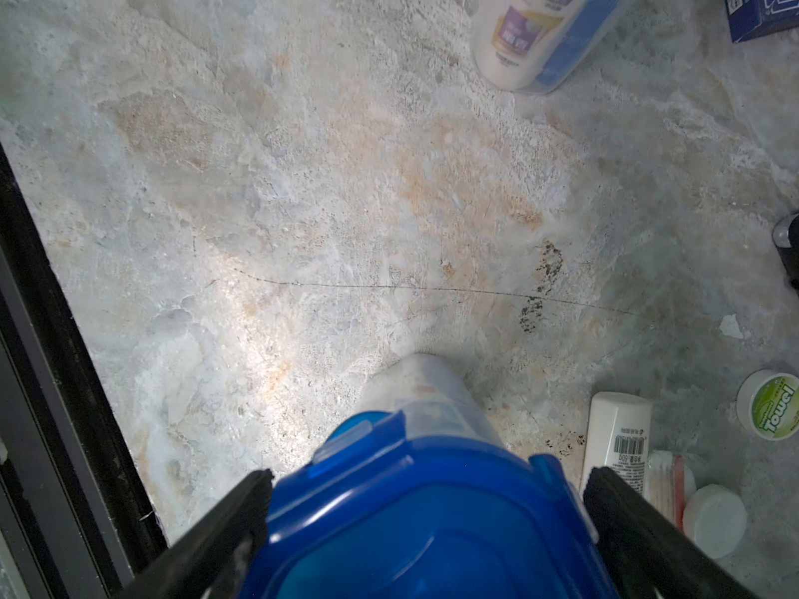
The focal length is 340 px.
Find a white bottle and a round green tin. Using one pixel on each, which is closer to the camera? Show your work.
White bottle: at (512, 46), depth ≈ 17.2 cm
Round green tin: at (771, 404), depth ≈ 23.8 cm
Compare the depths: 17.2 < 23.8
Answer: white bottle
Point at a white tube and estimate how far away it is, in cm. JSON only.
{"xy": [616, 436], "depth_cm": 20.8}
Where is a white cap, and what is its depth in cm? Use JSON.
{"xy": [714, 519], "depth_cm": 24.7}
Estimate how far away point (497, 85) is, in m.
0.21
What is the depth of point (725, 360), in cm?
23.9
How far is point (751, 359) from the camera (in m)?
0.24
